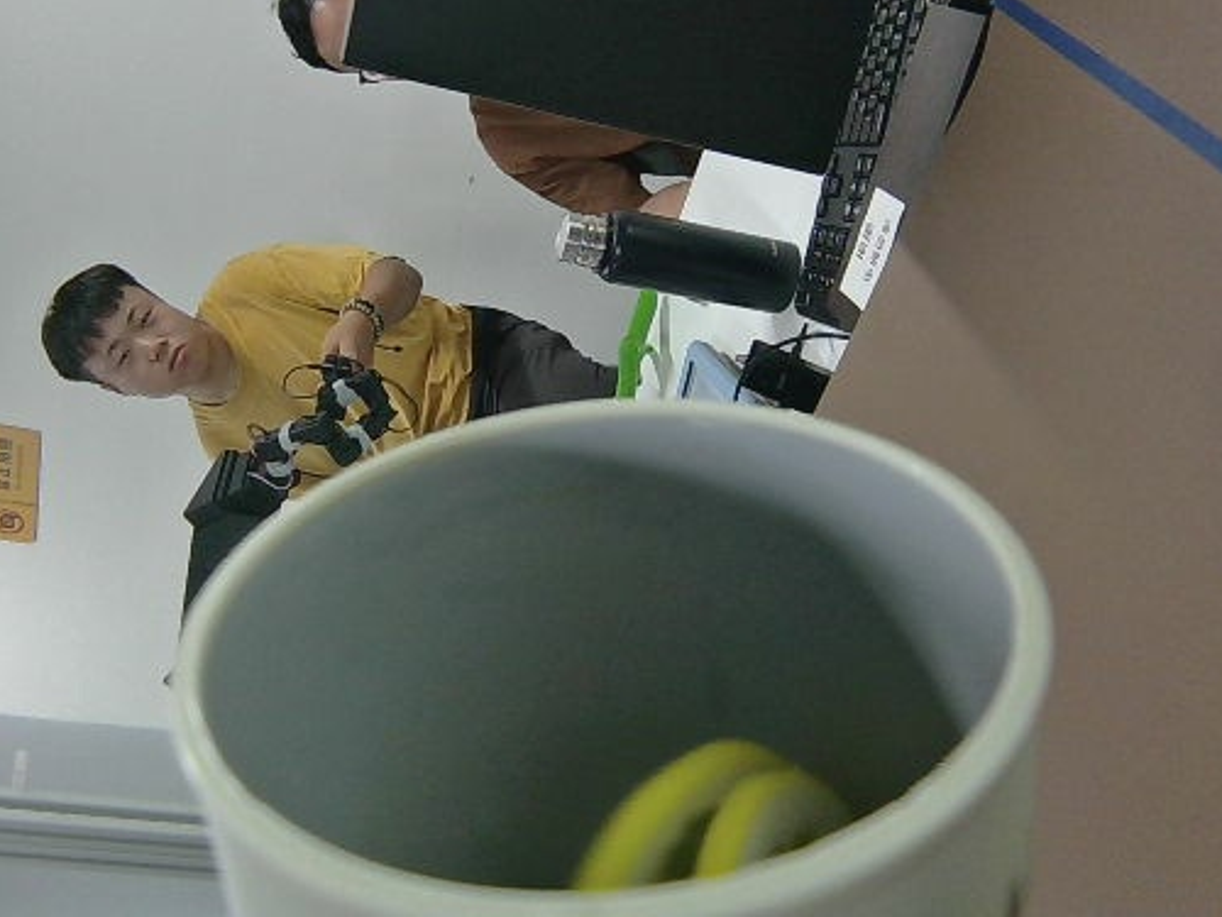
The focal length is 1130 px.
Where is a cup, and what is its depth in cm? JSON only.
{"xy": [446, 659], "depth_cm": 15.8}
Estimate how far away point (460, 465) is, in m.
0.152
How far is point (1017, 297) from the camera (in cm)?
56.2
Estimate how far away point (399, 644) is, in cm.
15.2
